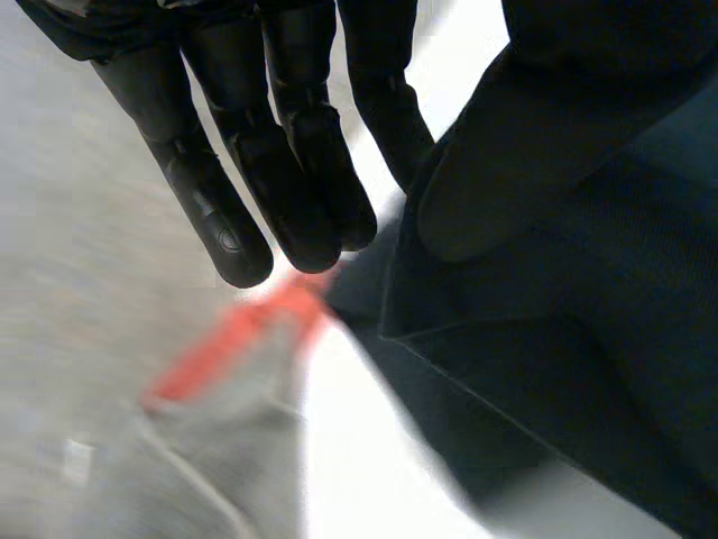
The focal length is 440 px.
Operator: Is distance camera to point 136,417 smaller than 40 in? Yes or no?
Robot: yes
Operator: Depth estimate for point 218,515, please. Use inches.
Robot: 12.4 in
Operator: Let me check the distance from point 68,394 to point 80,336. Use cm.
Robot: 7.9 cm
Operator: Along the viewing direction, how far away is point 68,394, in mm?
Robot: 576 mm
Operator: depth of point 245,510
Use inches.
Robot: 12.4 in
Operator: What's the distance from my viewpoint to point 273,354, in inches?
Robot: 15.6 in
